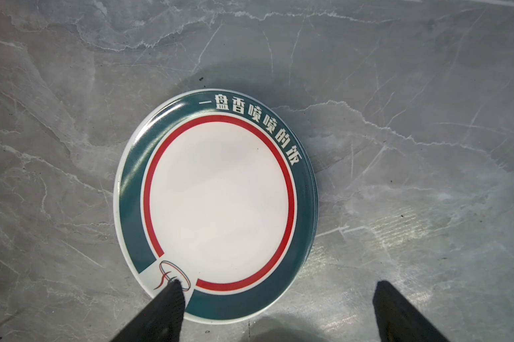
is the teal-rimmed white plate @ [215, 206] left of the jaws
Yes.
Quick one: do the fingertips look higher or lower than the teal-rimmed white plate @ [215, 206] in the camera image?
Lower.
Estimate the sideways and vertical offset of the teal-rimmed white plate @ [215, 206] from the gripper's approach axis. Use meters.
Left 0.060 meters, down 0.040 meters.
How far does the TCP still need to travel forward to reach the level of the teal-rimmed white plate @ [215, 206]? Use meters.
0.110 meters.
